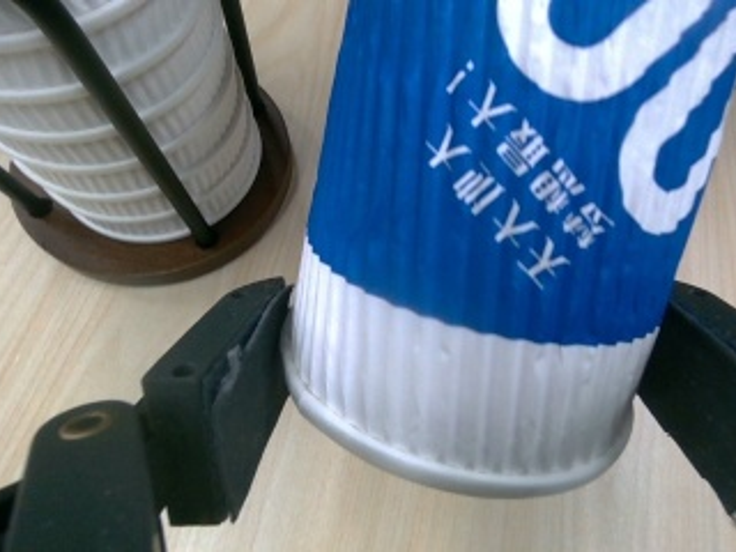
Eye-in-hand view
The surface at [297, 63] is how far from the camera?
roughly 24.6 cm
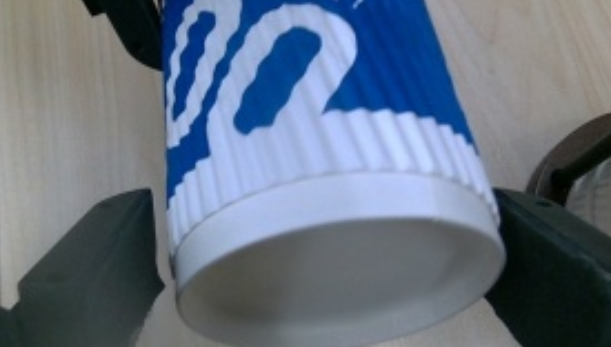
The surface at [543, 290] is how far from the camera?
roughly 9.3 cm
